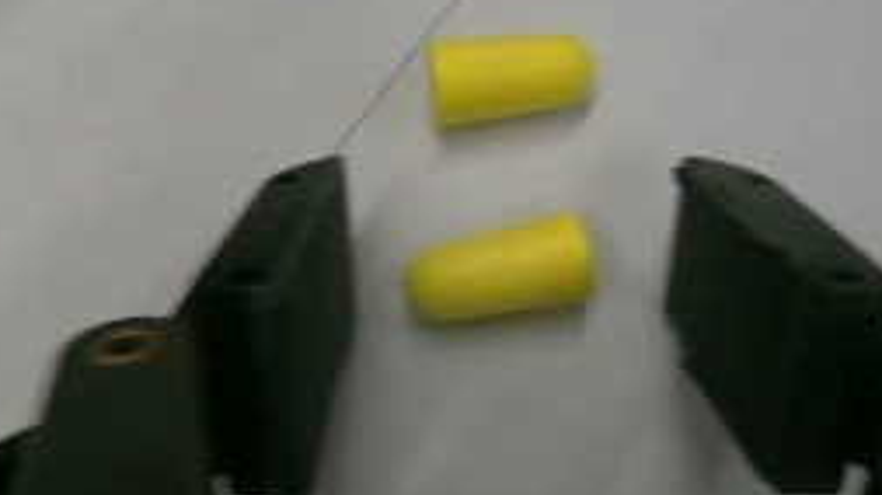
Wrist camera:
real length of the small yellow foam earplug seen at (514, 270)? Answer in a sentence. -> It measures roughly 24 millimetres.
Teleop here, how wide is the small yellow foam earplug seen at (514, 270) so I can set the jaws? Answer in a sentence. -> I'd say 11 millimetres.
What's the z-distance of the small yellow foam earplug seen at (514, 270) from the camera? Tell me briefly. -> 99 millimetres, roughly.
